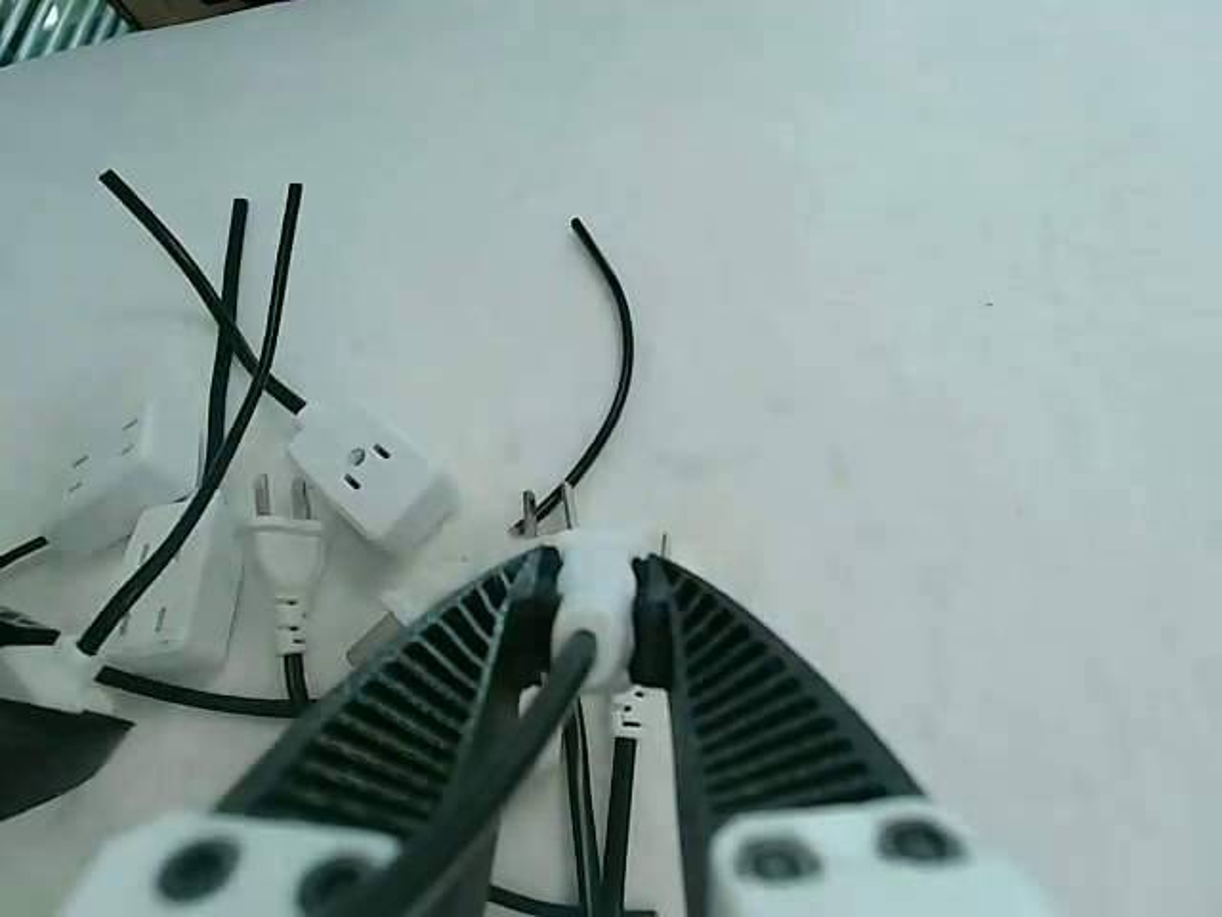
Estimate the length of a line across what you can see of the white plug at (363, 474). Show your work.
Actual size ≈ 2.7 cm
Edges: (334, 506), (399, 436)
Size in the image = √((399 − 334)² + (506 − 436)²) = 96 px
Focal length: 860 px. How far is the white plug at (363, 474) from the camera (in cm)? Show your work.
Depth = focal length × actual size / size in the image = 860 × 2.7 / 96 = 24.2 cm
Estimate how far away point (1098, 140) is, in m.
0.264
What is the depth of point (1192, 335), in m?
0.231
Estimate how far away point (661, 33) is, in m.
0.329
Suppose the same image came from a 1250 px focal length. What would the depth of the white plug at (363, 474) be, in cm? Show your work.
Depth = focal length × actual size / size in the image = 1250 × 2.7 / 96 = 35.2 cm
